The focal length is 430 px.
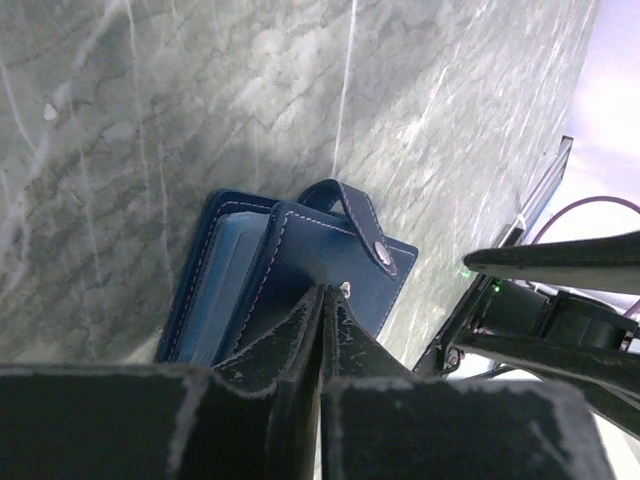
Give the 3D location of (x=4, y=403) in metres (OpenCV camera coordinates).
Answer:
(-0.024, 0.012, 0.034)

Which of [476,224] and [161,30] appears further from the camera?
[476,224]

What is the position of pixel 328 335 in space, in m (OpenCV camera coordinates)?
(0.002, 0.021, 0.097)

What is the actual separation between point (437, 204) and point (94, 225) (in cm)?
21.8

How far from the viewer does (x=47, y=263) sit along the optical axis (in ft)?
0.330

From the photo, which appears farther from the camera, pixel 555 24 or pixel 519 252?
pixel 555 24

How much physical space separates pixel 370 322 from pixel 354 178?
65 millimetres

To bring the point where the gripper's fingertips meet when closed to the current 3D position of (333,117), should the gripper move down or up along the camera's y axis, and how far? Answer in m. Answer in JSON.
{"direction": "up", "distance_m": 0.064}

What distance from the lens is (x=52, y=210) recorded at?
0.318 ft

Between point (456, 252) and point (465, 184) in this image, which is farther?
point (456, 252)

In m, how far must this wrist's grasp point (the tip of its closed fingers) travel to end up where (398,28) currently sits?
0.109

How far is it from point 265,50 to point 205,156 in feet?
0.115

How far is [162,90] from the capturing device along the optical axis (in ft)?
0.348

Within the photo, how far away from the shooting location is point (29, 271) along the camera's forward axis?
98 millimetres

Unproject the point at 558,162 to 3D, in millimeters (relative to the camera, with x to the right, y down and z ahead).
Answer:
(333, -108, 583)

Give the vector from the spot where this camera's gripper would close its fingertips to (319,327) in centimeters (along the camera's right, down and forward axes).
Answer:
(-0.2, 0.3, -4.3)

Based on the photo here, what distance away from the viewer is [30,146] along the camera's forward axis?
89 mm

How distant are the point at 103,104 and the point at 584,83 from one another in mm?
610

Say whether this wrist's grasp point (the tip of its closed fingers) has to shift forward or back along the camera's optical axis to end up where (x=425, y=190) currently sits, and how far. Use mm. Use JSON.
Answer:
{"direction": "forward", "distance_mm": 105}

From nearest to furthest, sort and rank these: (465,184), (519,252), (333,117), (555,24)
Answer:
(519,252), (333,117), (465,184), (555,24)

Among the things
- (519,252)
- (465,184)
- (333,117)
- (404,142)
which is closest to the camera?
(519,252)

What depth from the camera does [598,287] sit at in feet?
0.438

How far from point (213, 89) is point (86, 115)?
33mm

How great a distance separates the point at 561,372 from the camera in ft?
0.373

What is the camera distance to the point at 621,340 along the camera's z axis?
0.379 meters

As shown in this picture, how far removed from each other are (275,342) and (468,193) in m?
0.263

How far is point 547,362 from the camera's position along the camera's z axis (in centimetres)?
11.6
